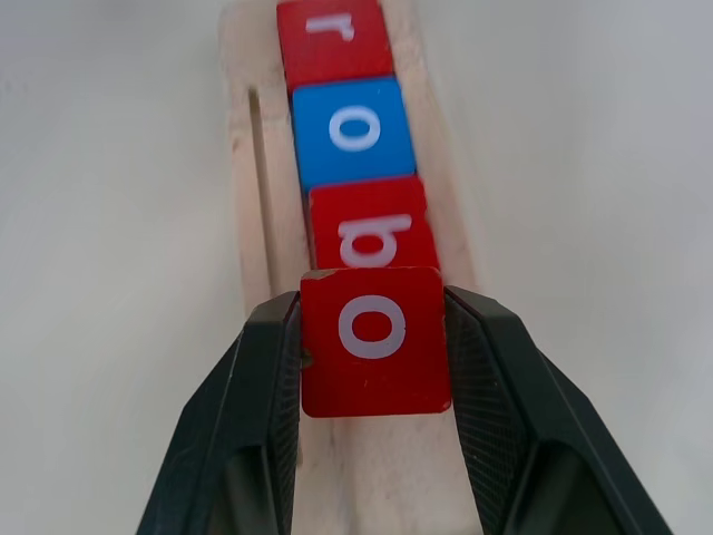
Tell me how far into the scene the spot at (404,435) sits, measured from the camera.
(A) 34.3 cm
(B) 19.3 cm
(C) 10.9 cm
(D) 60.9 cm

C

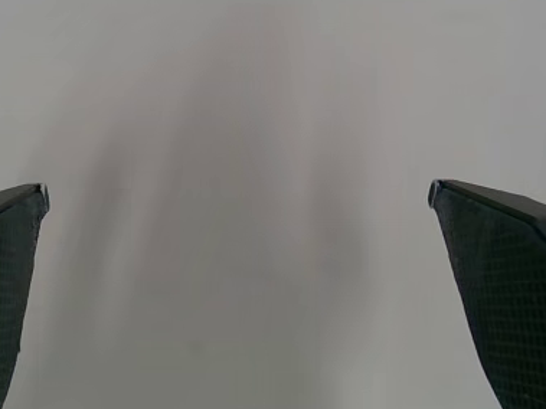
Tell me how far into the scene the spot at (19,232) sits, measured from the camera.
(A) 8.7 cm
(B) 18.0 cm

A

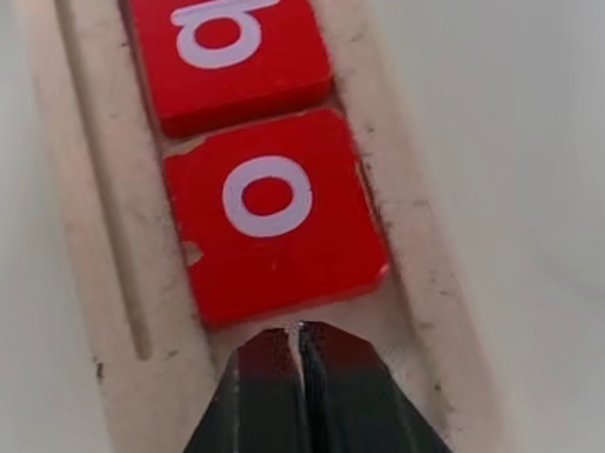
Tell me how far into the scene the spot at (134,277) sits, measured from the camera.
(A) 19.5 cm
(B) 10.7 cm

B

